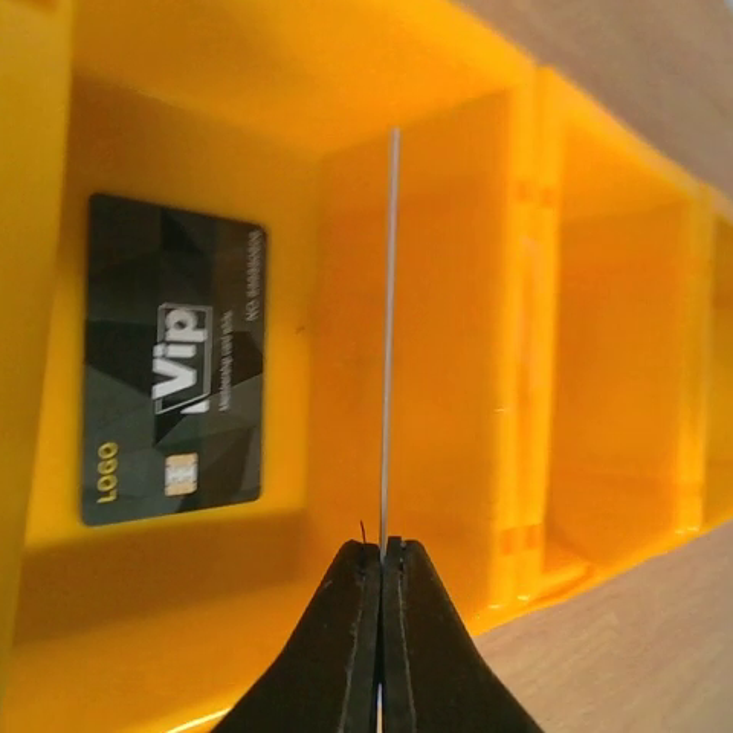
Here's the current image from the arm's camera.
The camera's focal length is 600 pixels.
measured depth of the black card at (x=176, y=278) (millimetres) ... 165
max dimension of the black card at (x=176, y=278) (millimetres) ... 84
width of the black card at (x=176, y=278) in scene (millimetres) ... 51
